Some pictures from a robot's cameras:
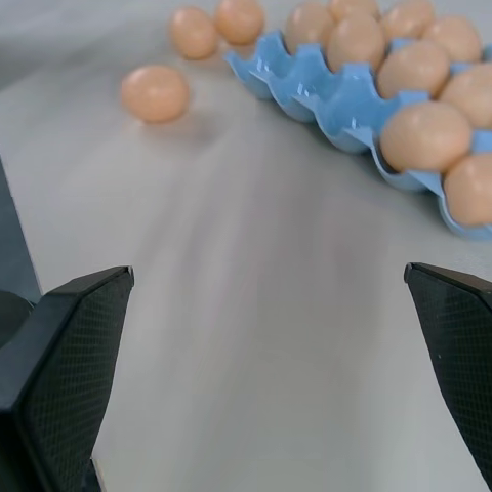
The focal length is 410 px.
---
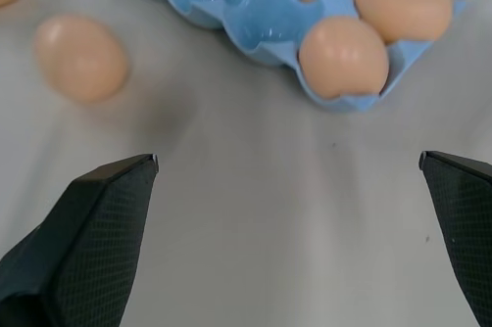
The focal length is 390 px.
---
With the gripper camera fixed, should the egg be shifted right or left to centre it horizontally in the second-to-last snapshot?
left
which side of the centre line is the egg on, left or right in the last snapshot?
left
